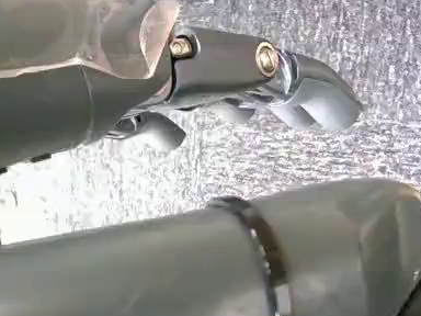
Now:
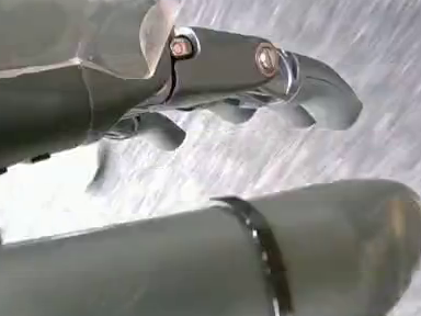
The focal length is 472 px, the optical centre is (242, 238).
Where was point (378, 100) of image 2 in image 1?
[364, 141]
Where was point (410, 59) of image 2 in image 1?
[379, 96]
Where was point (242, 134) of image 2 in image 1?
hidden
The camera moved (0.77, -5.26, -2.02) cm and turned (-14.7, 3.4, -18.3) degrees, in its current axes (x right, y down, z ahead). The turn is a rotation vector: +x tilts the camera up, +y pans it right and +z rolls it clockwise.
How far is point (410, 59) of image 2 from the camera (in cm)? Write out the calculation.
Match in image 1: (379, 96)
Lens distortion: small
Without the rotation = (379, 96) rotated by (14.7, -3.4, 18.3) degrees = (423, 9)
Disparity in y = 9 - 59 = -50 px
Pixels from centre = 9 - 238 = -229 px
Depth = (focal length × move down - pixels from centre × move ahead) / disparity = (472 × (-5.26) - (-229) × (-2.02)) / (-50) = (-2482.72 - 462.58) / (-50) = -2945.3 / (-50) = 58.9 cm
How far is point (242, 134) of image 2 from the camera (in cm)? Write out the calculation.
Match in image 1: hidden, so can't triangulate
Estimated depth ≈ 76.5 cm
